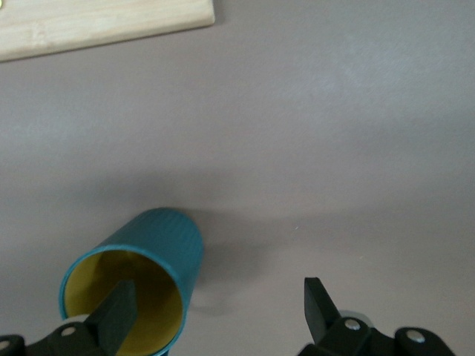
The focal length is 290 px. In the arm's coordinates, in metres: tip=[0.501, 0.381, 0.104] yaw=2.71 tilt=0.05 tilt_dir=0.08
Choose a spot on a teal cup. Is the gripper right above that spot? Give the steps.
Teal cup: at (156, 251)
Where the gripper would land: (231, 227)
Gap right in the picture ≈ -0.041 m
Gap up in the picture ≈ 0.013 m (measured parallel to the ground, though from here the point appears below the landing spot)
Picture right, in the arm's axes = (cos(yaw), sin(yaw)) = (cos(2.71), sin(2.71)) = (-0.908, 0.418)
Picture up, in the arm's axes = (-sin(yaw), cos(yaw)) = (-0.418, -0.908)
Move = gap right * picture right + gap up * picture up = -0.041 * (-0.908, 0.418) + 0.013 * (-0.418, -0.908) = (0.032, -0.029) m
Goal = tip + move = (0.501, 0.381) + (0.032, -0.029) = (0.533, 0.352) m
Length of the move = sqrt(0.032^2 + (-0.029)^2) = 0.043 m
Lined up (within 0.02 m)? 0.043 >= 0.02, so no
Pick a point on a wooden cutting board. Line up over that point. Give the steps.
Wooden cutting board: at (37, 27)
Where the gripper would land: (231, 227)
Gap right in the picture ≈ -0.152 m
Gap up in the picture ≈ 0.171 m
Picture right, in the arm's axes = (cos(yaw), sin(yaw)) = (cos(2.71), sin(2.71)) = (-0.908, 0.418)
Picture up, in the arm's axes = (-sin(yaw), cos(yaw)) = (-0.418, -0.908)
Move = gap right * picture right + gap up * picture up = -0.152 * (-0.908, 0.418) + 0.171 * (-0.418, -0.908) = (0.067, -0.219) m
Goal = tip + move = (0.501, 0.381) + (0.067, -0.219) = (0.568, 0.162) m
Length of the move = sqrt(0.067^2 + (-0.219)^2) = 0.229 m
Lined up to begin with (within 0.02 m)? 0.229 >= 0.02, so no
